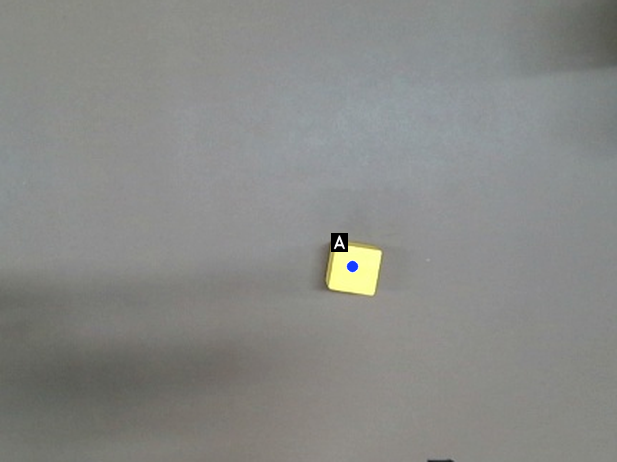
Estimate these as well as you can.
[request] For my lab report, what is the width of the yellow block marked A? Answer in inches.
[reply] 2.2
